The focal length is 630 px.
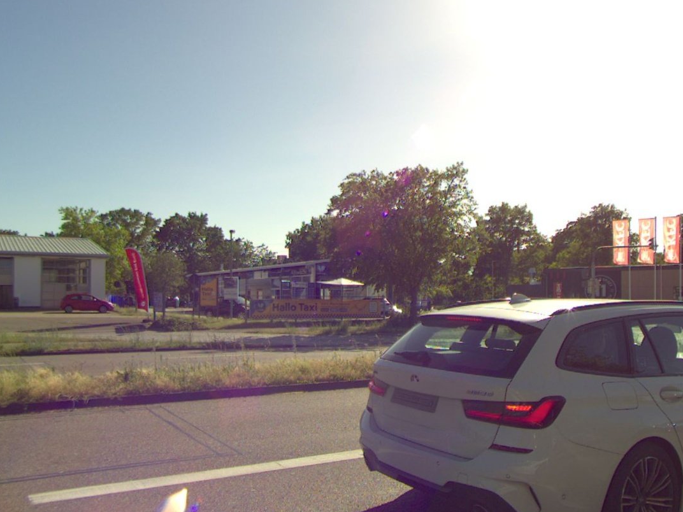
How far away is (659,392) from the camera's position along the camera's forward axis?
377 centimetres

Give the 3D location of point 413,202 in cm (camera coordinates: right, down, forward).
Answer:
(413, -292, 3616)

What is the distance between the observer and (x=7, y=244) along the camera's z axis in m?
51.2

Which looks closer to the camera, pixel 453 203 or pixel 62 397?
pixel 62 397

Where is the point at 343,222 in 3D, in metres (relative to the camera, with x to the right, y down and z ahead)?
(0.11, -1.71, 33.63)

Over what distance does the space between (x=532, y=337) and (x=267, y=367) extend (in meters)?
6.67

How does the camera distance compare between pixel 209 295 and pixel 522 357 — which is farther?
pixel 209 295

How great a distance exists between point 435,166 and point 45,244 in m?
36.4

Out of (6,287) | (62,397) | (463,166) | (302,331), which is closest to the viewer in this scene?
(62,397)

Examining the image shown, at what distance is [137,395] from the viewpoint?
827 cm

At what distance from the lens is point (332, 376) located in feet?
32.4

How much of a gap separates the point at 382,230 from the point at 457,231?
189 inches

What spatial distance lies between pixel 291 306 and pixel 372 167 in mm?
8575

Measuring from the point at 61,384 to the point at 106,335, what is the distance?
16.8 m

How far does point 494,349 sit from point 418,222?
29.8 m

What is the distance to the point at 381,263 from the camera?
3225cm

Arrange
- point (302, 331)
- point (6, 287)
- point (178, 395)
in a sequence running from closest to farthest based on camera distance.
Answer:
point (178, 395) → point (302, 331) → point (6, 287)

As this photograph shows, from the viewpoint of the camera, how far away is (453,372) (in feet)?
11.6

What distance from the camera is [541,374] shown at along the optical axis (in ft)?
11.3

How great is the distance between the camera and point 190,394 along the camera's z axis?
8494mm

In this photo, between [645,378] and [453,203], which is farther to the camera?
[453,203]

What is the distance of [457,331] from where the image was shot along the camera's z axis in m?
4.08

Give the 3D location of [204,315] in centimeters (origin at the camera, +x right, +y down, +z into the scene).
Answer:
(-740, 309, 3362)
